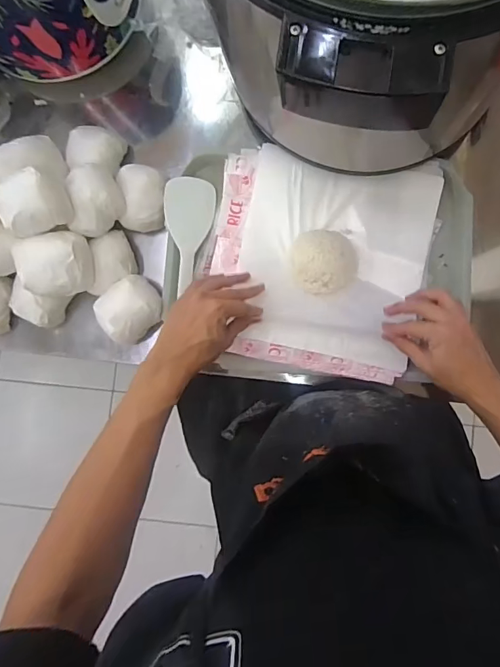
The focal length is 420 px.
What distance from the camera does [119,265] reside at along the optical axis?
23.30 inches

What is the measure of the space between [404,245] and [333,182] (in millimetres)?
132

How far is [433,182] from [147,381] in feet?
1.437

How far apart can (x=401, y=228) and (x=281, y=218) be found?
0.166m

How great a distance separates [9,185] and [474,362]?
561 mm

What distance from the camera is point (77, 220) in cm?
55.6

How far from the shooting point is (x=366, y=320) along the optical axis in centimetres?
55.8

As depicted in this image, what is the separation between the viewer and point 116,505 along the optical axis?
42.4cm

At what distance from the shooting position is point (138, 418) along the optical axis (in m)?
0.444

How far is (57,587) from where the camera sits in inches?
14.99

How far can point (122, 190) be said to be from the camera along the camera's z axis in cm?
56.8

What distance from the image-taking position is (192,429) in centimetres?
70.8

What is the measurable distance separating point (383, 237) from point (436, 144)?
139 mm

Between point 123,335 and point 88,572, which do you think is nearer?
point 88,572

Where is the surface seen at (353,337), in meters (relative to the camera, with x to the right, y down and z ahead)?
(0.143, 0.000, 0.564)

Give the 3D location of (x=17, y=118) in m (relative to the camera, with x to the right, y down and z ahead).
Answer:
(-0.345, -0.331, 0.659)

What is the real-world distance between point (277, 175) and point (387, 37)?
30.7 cm

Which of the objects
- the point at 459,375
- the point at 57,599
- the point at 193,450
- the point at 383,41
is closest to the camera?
the point at 383,41

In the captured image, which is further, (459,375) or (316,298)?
(316,298)

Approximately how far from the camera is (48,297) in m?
0.584

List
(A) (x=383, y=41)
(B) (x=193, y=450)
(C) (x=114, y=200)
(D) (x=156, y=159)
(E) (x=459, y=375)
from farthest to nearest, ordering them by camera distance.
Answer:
(D) (x=156, y=159), (B) (x=193, y=450), (C) (x=114, y=200), (E) (x=459, y=375), (A) (x=383, y=41)

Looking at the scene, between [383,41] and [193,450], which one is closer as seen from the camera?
[383,41]

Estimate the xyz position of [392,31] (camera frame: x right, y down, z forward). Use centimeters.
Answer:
(9.8, -20.9, 25.8)
